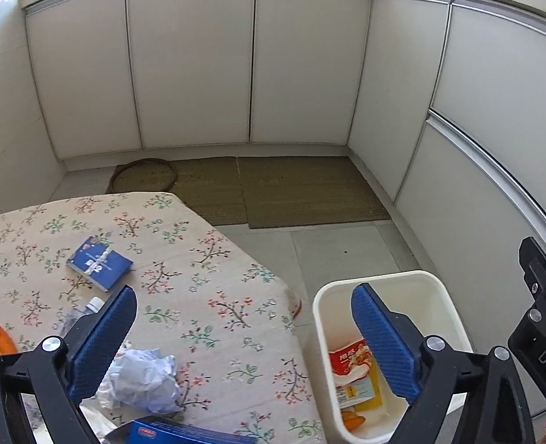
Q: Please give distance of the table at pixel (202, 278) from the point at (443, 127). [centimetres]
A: Best guess: 64 centimetres.
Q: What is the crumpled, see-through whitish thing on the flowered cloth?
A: It looks like a scrunched-up piece of clear plastic, maybe a bag or wrapper.
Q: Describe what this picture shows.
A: Black and blue gripper fingers in the foreground, a flower-patterned surface with a small blue packet and crumpled plastic on it, a white bin holding colourful packets, and pale panels and brown mats behind.
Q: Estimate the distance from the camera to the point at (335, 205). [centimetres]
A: 92 centimetres or so.
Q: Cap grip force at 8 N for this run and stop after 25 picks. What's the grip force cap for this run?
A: 8 N
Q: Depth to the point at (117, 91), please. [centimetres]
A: Maybe 74 centimetres.
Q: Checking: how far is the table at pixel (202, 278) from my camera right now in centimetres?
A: Close to 35 centimetres.
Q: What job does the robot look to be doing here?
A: It seems to be clearing items off a surface and putting them into a bin.
